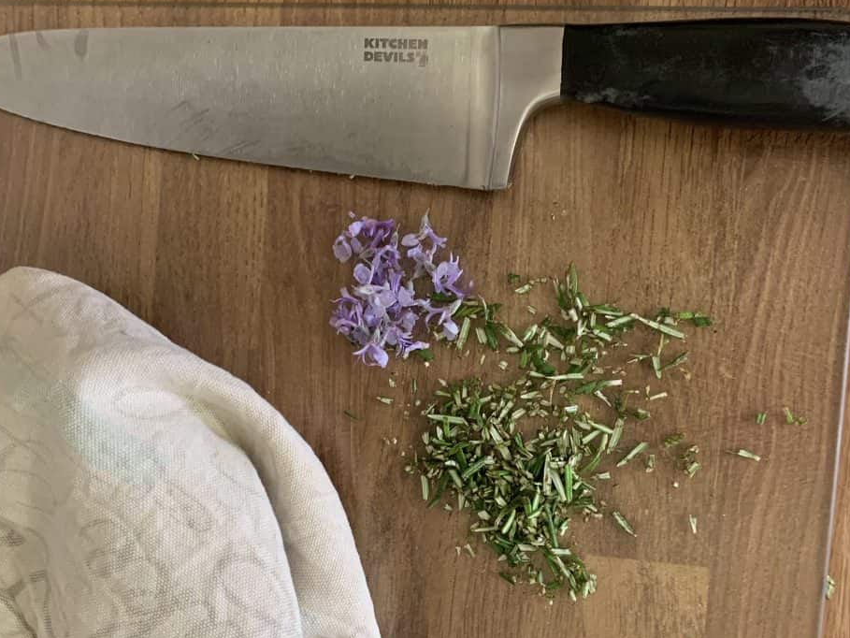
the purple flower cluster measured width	42 millimeters
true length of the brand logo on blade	20 millimeters
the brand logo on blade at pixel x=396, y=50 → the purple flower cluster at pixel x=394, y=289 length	72 millimeters
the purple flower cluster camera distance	406 millimeters
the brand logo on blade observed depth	402 millimeters
